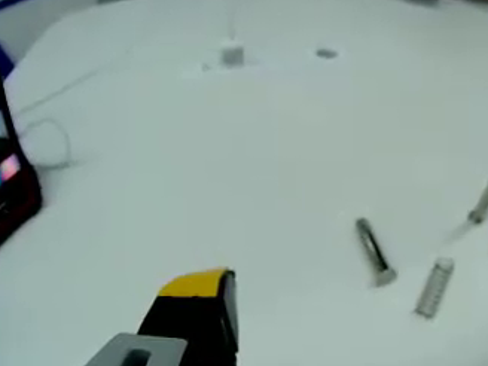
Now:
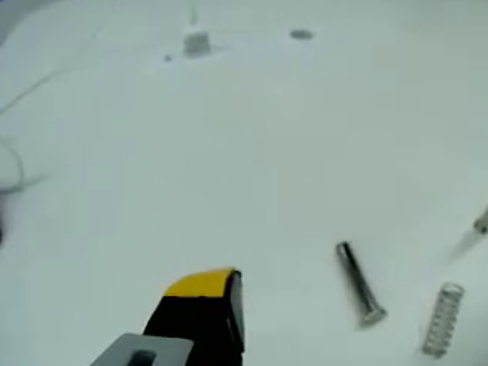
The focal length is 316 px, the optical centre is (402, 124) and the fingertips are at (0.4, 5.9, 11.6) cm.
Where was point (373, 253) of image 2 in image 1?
[385, 230]
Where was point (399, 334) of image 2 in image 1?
[401, 295]
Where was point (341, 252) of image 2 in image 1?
[359, 225]
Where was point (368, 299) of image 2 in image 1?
[384, 260]
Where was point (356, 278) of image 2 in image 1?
[372, 245]
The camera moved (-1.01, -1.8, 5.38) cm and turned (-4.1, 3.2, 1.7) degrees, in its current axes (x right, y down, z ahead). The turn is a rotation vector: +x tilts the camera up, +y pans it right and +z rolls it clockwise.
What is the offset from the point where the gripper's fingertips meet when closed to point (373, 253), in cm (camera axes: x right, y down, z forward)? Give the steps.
Same point in image 1: (385, 230)
Lens distortion: small
Without the rotation = (385, 230) rotated by (4.1, -3.2, -1.7) degrees = (371, 206)
Shift in y = 206 − 253 = -47 px
Pixels from centre = 206 − 124 = 82 px
Depth = (focal length × move down − pixels from centre × move ahead) / shift = (316 × (-1.8) − 82 × 5.38) / (-47) = (-568.8 − 441.16) / (-47) = -1009.96 / (-47) = 21.5 cm
Right of the camera ≈ -2.0 cm
Down from the camera ≈ 9.3 cm
Offset = (right, down, depth) − fingertips = (-2.0, 9.3, 21.5) − (0.4, 5.9, 11.6) = (-2.4, 3.4, 9.9) cm
If I closed now, would that point be between the fingertips? no
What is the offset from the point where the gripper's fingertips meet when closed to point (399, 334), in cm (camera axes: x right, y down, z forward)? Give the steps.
Same point in image 1: (401, 295)
Lens distortion: too large to triangulate
Estimated depth ≈ 16.8 cm
Right of the camera ≈ -0.2 cm
Down from the camera ≈ 13.2 cm
Offset = (right, down, depth) − fingertips = (-0.2, 13.2, 16.8) − (0.4, 5.9, 11.6) = (-0.6, 7.3, 5.2) cm
If I closed now, would that point be between the fingertips? no
